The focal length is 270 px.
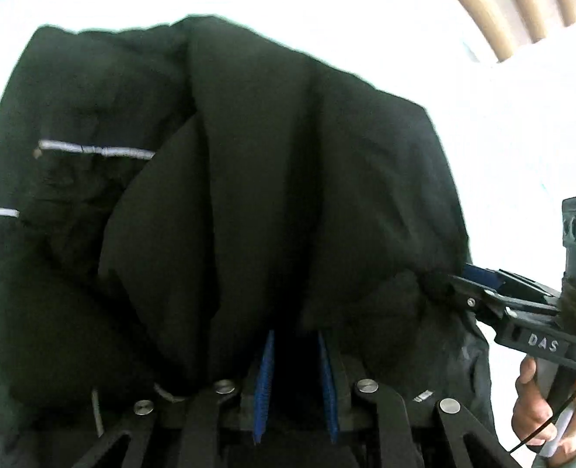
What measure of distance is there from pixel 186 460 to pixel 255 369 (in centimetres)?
4.3

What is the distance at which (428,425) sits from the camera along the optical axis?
0.05 meters

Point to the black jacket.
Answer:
(259,185)

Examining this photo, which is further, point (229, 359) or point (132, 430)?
point (229, 359)

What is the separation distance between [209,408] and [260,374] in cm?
2.4

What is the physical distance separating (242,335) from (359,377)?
0.05 metres

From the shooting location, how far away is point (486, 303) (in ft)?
0.36

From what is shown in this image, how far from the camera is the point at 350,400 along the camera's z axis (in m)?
0.07

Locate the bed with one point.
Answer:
(520, 121)

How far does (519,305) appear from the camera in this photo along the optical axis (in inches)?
3.91

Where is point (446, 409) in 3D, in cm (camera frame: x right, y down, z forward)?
(4.6, 4.9, 5.5)

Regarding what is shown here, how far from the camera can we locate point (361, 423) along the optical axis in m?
0.06

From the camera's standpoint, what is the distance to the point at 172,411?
0.06 m

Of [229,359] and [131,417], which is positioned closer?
[131,417]

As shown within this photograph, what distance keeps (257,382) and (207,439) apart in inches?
1.13

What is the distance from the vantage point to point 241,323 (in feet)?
0.34

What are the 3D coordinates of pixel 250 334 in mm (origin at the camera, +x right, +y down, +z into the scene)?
(-16, 40, 103)

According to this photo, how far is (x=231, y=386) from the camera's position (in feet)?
0.23
